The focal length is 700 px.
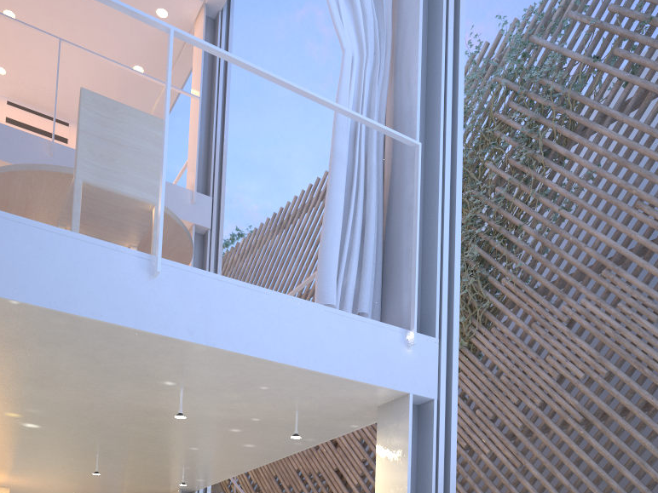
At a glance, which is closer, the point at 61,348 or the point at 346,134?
the point at 61,348

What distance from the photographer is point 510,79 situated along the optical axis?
4.80 metres

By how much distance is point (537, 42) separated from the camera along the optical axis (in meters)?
4.67

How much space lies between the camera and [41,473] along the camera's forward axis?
3.02 m

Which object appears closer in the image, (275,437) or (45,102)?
(275,437)

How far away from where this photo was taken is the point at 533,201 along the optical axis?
4.32m

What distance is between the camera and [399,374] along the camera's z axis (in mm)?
1810

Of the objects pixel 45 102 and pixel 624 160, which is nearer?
pixel 624 160

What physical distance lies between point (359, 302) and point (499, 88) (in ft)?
10.7

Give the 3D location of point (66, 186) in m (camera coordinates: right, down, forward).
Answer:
(-0.66, -0.13, 2.02)

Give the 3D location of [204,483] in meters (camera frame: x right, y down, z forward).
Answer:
(-0.58, 1.00, 3.08)

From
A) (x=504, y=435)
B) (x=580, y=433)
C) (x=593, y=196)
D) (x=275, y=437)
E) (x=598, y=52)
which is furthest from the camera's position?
(x=593, y=196)

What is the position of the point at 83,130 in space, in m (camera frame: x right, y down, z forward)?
(-0.54, -0.23, 1.80)

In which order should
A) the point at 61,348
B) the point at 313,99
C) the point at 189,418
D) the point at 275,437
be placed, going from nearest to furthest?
the point at 61,348 → the point at 313,99 → the point at 189,418 → the point at 275,437

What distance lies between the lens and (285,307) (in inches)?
67.5

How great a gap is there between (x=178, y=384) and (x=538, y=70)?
3274mm

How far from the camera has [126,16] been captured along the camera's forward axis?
4535 millimetres

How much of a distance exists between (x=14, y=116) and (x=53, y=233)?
12.8 feet

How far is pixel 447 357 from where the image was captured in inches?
76.4

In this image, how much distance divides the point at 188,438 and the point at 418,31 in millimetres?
1329

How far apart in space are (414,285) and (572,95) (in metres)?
2.73

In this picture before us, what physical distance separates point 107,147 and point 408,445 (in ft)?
3.15

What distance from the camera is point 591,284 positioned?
5.44 meters
